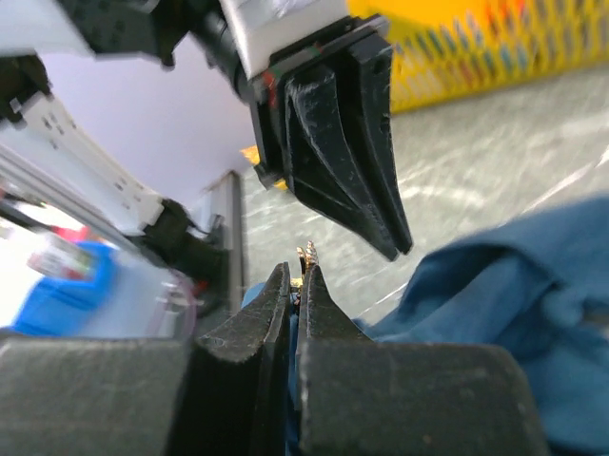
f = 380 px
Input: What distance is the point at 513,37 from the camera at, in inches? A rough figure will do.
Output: 15 inches
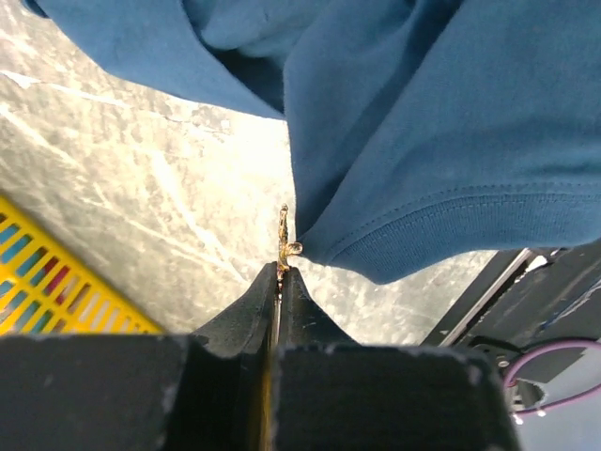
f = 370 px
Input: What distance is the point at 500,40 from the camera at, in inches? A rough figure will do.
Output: 4 inches
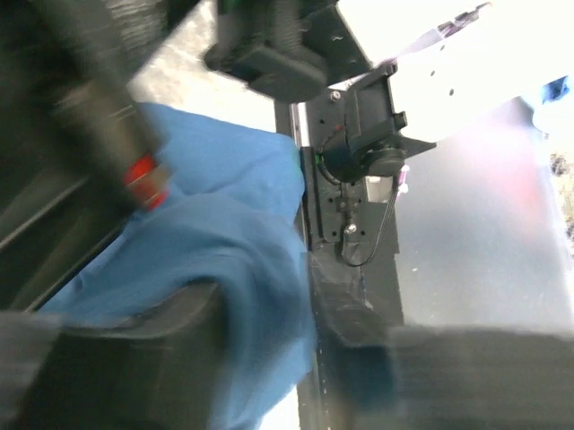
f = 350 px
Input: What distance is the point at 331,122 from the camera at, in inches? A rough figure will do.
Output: 17 inches
